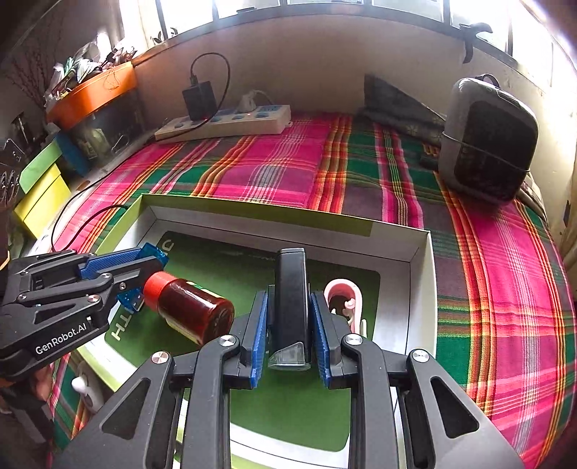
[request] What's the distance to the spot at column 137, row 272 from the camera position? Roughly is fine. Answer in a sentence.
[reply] The spot at column 137, row 272 has a depth from the camera of 5 in.
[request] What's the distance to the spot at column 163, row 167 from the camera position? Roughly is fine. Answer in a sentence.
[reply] The spot at column 163, row 167 has a depth from the camera of 11 in.
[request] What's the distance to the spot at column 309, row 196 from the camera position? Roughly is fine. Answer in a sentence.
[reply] The spot at column 309, row 196 has a depth from the camera of 8 in.
